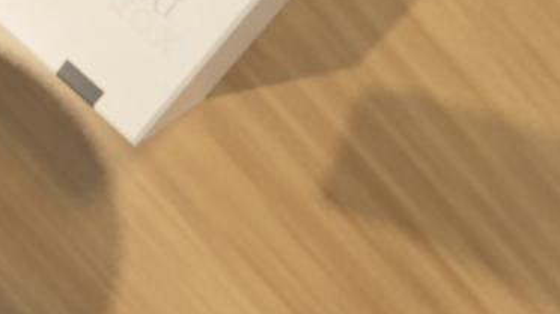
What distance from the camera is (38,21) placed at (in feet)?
0.382

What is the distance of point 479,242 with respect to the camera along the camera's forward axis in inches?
6.05

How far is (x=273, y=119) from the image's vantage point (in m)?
0.154

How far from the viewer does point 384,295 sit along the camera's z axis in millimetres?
159

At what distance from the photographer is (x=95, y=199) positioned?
16.4 centimetres

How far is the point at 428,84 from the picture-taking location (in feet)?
0.486

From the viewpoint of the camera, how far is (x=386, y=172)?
153 mm

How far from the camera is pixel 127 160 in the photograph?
0.529 ft

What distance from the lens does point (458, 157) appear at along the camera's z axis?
0.494ft
